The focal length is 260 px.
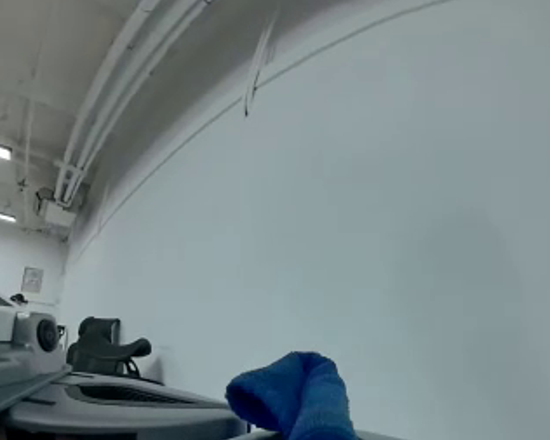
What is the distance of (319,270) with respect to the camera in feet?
1.897

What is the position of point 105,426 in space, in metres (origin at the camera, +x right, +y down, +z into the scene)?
(-0.065, 0.067, 0.068)

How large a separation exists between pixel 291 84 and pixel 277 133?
23.9cm

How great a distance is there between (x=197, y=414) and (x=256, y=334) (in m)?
0.581

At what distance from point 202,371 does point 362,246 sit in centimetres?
62.5

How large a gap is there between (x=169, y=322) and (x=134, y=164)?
1.640 m

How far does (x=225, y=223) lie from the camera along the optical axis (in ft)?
3.006

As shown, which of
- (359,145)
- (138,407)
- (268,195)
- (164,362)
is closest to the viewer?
(138,407)

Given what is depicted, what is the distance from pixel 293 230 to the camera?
0.684m

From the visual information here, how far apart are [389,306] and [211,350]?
0.564 metres

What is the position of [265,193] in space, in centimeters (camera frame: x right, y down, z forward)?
(-2.9, -7.9, 82.5)

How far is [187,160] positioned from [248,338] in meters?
1.019

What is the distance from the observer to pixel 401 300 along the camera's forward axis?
42.5cm

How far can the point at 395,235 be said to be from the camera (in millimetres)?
485

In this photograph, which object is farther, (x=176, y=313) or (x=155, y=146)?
(x=155, y=146)

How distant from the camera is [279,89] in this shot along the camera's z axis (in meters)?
1.035

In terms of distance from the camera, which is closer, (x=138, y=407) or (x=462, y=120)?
(x=138, y=407)

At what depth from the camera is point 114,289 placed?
1.578 metres

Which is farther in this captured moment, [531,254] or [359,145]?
[359,145]

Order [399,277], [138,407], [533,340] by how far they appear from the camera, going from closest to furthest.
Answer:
[138,407], [533,340], [399,277]

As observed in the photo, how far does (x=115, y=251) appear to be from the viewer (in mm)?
1779

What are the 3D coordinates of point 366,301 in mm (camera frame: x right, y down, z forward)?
(176, 154, 471)

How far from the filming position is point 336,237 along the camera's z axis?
581 mm
